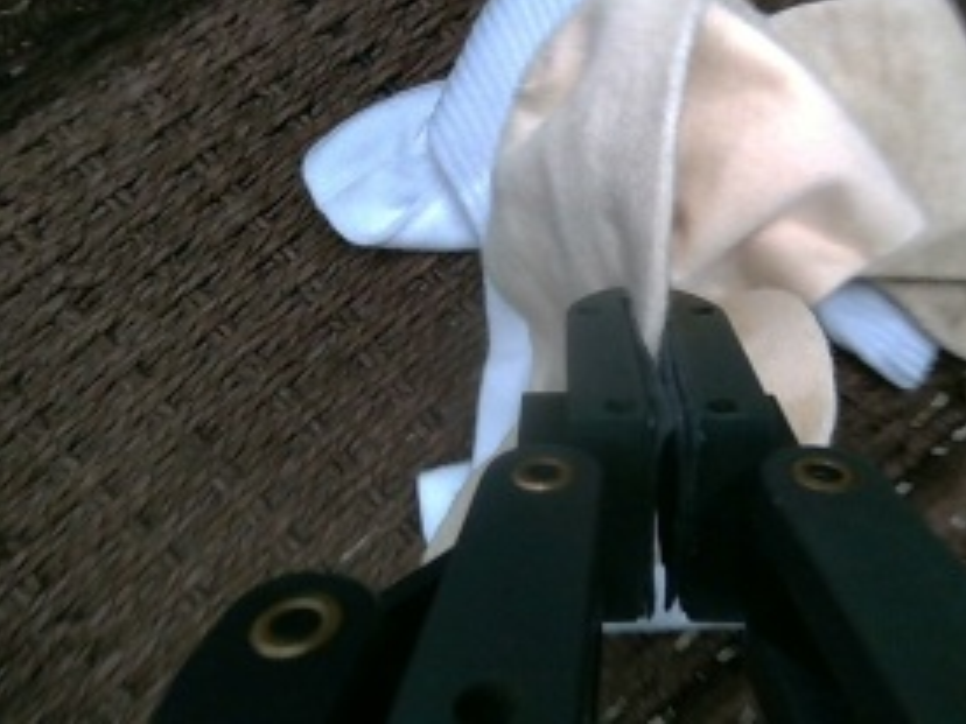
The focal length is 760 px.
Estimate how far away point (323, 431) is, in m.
0.204
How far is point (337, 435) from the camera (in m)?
0.204
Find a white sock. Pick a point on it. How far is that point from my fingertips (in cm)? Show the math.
Where the fingertips would meet: pixel (631, 355), depth ≈ 11.4 cm
White sock: pixel (869, 327), depth ≈ 22.2 cm
Forward = object depth - fingertip depth = 22.2 - 11.4 = 10.8 cm
Right of the fingertips ≈ 7.9 cm
Down from the fingertips ≈ -0.1 cm
Total distance = √(forward² + right² + down²) = √(10.8² + 7.9² + (-0.1)²) = 13.4 cm
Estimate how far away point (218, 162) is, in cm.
20.6
